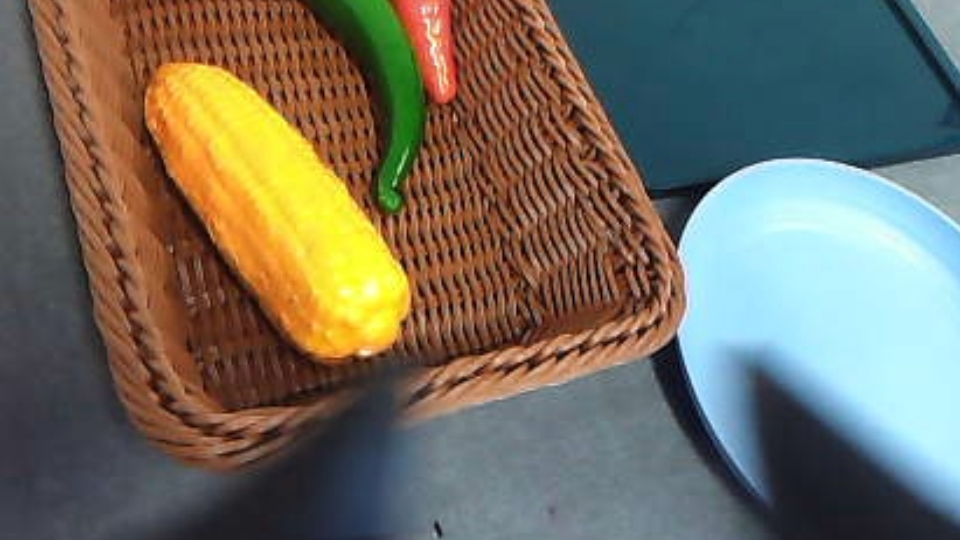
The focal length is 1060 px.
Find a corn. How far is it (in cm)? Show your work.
Location: (274, 209)
Endpoints: (217, 252), (328, 167)
Size in pixels = √((328 − 217)² + (252 − 167)²) = 140 px
Actual size ≈ 4.7 cm
Depth = focal length × actual size / size in pixels = 1060 × 4.7 / 140 = 35.6 cm
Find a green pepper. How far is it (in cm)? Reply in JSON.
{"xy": [346, 10], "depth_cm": 45.2}
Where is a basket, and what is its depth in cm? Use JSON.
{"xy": [582, 260], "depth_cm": 41.7}
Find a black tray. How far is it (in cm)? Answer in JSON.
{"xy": [746, 52], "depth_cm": 59.0}
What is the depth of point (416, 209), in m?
0.436
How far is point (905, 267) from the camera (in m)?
0.536
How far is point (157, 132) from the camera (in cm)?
38.1
